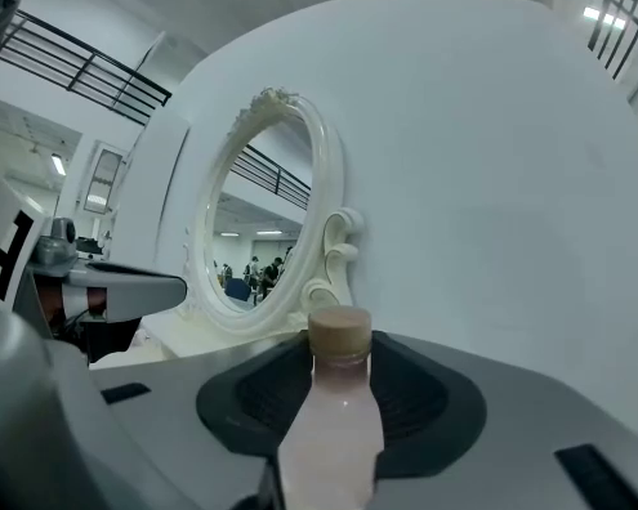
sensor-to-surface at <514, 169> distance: 0.21 meters.
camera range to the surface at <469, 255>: 0.25 meters.
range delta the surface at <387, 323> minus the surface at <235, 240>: -0.27 meters.
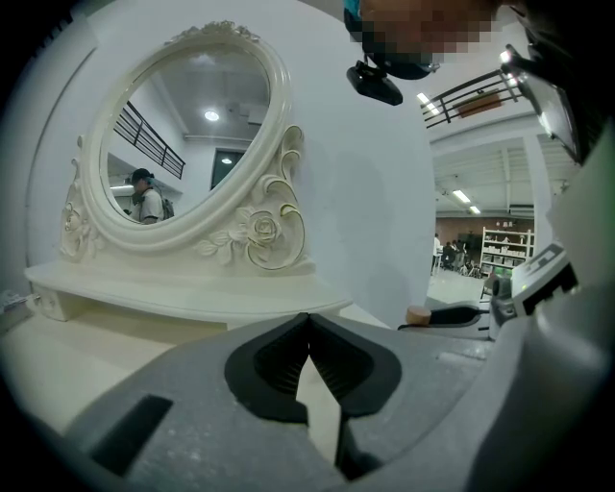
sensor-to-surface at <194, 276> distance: 0.23 meters.
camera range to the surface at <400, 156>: 0.46 meters.
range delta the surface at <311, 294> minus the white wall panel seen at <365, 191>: -0.18 meters.
